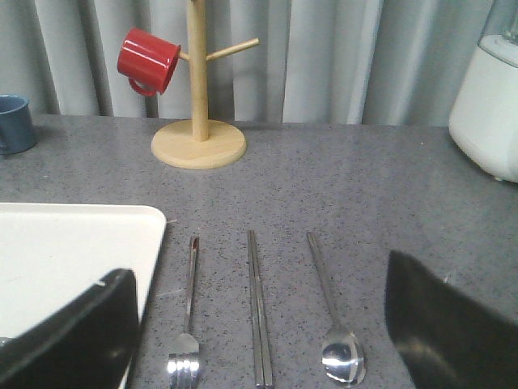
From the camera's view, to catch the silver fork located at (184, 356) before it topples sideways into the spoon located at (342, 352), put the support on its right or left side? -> Right
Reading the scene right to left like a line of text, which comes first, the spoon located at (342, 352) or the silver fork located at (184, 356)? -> The spoon
